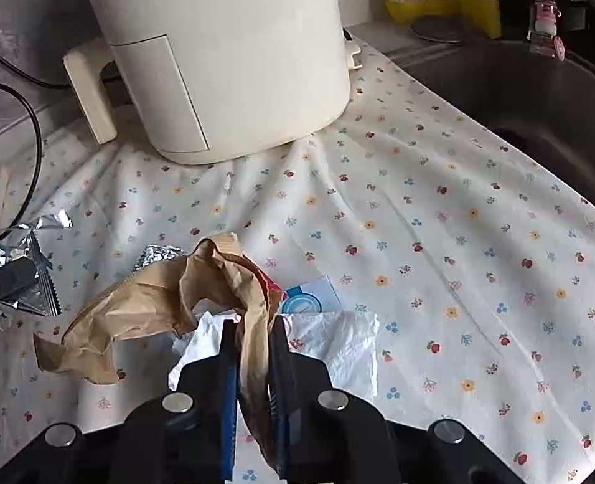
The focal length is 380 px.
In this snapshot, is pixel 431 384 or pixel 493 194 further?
pixel 493 194

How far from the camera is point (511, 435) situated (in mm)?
167

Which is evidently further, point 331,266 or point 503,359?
point 331,266

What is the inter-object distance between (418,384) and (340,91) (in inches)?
10.06

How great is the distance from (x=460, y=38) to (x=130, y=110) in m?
0.45

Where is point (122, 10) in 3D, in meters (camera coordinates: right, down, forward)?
(-0.121, -0.166, 0.216)

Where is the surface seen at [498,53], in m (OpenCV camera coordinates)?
(0.302, -0.266, 0.452)

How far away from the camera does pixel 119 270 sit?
0.27m

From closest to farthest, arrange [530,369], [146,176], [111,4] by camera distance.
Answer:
[530,369], [111,4], [146,176]

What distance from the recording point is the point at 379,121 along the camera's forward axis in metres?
0.34

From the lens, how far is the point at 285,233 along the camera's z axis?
0.28m

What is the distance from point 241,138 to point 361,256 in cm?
14.4

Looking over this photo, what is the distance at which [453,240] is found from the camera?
25.2 cm

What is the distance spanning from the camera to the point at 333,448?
0.07 m

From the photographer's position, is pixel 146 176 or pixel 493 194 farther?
pixel 146 176

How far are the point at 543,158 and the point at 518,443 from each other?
46.2cm

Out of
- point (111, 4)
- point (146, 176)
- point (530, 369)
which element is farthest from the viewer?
point (146, 176)

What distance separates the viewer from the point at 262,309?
0.11 m

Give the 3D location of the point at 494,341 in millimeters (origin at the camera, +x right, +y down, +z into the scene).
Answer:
(120, 60, 203)

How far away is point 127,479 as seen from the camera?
5.1 cm

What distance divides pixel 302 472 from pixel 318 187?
0.25 meters

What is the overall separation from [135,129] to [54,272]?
18.6cm

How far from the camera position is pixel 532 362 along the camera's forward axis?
189 mm
